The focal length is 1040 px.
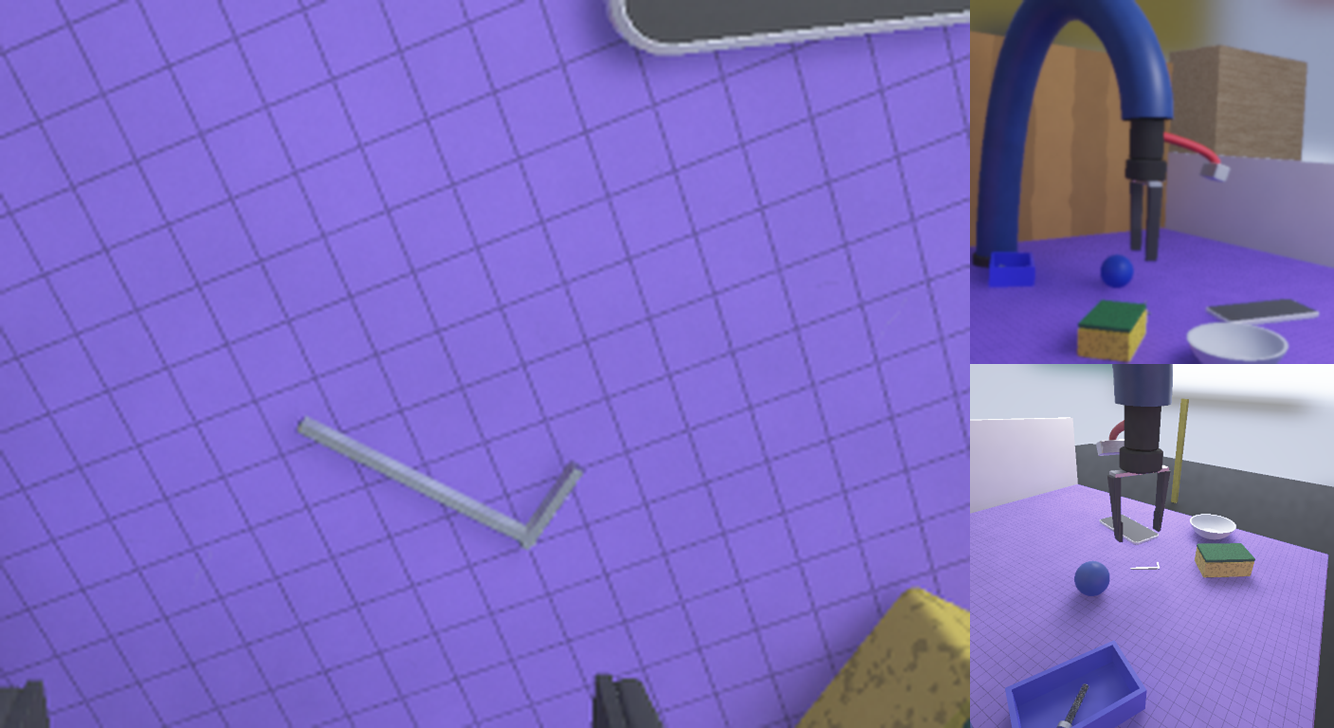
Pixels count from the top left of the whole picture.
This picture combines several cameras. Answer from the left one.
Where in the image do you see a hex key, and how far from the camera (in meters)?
[449,494], 0.217 meters

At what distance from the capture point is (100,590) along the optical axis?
222mm

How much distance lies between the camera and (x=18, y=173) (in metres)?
0.186

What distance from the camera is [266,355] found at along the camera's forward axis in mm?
205

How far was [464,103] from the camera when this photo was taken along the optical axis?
7.46 inches

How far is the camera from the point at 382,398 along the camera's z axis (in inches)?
8.29

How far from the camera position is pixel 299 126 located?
188mm
